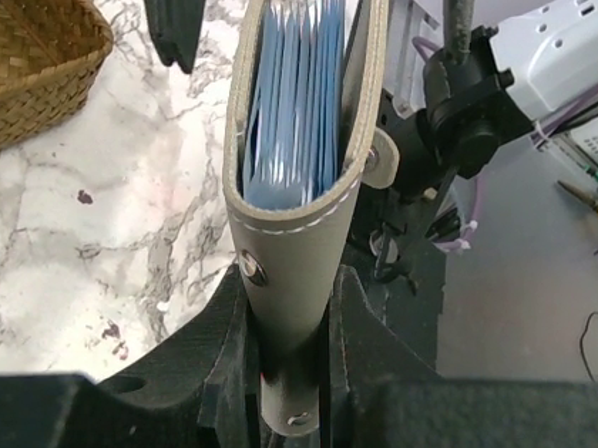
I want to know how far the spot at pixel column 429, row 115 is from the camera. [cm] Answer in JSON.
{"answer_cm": 42.7}
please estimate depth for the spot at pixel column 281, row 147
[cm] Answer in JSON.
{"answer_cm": 9.3}
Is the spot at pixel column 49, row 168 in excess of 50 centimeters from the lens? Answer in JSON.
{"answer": false}
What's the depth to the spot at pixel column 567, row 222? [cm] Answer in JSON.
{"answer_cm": 71.7}
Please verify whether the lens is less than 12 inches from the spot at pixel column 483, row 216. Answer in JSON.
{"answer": false}
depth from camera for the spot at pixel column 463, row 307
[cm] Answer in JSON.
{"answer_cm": 49.8}
